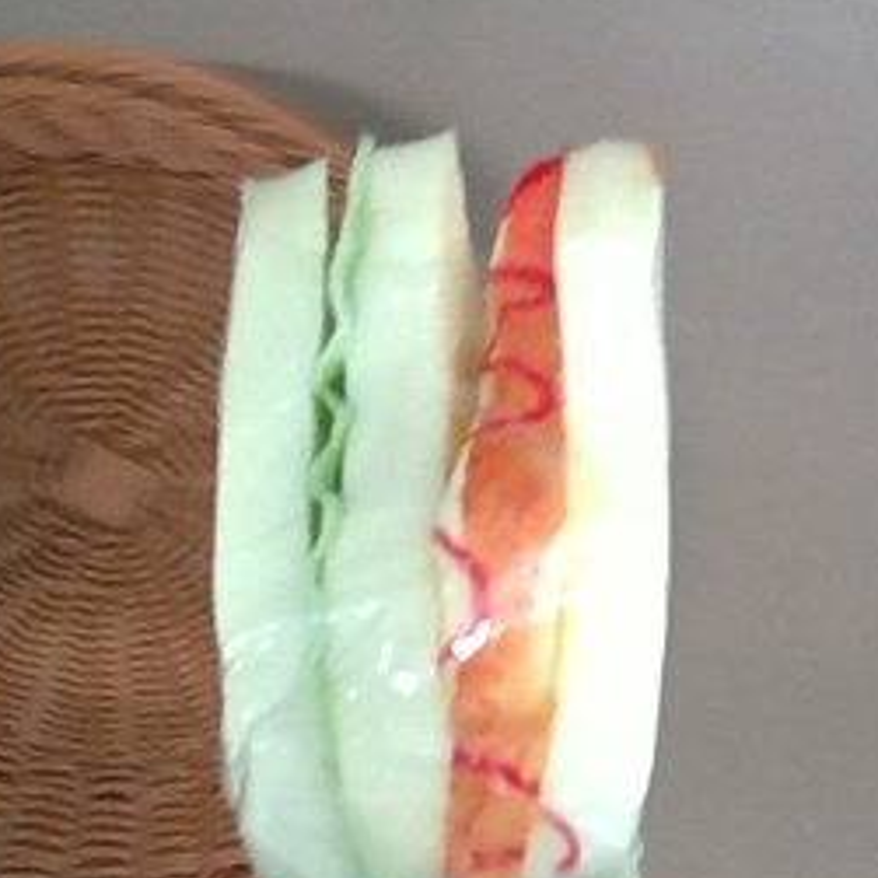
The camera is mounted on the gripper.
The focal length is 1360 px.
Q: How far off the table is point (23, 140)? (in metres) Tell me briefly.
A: Point (23, 140) is 0.027 meters above the table.
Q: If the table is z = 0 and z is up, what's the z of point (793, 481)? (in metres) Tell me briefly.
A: Relative to the table, the height of point (793, 481) is 0.000 meters.
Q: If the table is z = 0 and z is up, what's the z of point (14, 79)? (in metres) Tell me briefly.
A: Measured up from the table, point (14, 79) is at 0.053 meters.
